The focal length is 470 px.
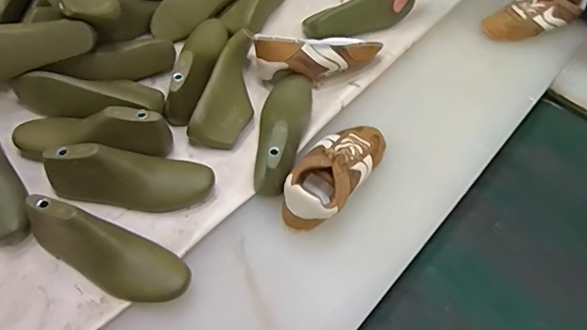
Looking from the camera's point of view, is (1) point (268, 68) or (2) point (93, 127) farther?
(1) point (268, 68)

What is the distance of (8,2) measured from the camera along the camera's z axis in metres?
0.762

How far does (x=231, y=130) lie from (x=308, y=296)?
0.927ft

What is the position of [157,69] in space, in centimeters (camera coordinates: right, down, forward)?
(-23.8, -16.7, 82.2)

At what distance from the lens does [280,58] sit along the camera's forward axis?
0.772 m

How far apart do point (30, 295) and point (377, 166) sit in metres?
0.523

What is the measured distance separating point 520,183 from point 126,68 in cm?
69.0

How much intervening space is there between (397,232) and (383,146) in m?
0.142

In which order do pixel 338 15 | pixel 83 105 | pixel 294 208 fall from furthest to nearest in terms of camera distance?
pixel 338 15 → pixel 83 105 → pixel 294 208

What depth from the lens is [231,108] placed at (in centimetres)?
75.5

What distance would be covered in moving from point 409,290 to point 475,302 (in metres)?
0.098

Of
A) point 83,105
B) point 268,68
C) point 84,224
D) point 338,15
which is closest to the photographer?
point 84,224

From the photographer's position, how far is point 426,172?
76.4cm

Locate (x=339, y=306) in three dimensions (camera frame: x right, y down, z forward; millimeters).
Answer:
(61, 188, 629)

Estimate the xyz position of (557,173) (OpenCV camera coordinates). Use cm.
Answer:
(45.5, 1.5, 83.7)

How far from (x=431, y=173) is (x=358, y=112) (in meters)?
0.158

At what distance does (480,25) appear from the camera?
3.234 feet

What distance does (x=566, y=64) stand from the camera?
3.121 feet

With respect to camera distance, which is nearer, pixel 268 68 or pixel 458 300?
pixel 458 300

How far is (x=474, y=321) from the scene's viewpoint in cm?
68.0

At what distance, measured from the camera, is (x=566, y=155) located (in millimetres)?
867

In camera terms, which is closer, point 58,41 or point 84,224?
point 84,224

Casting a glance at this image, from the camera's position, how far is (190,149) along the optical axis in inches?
29.44
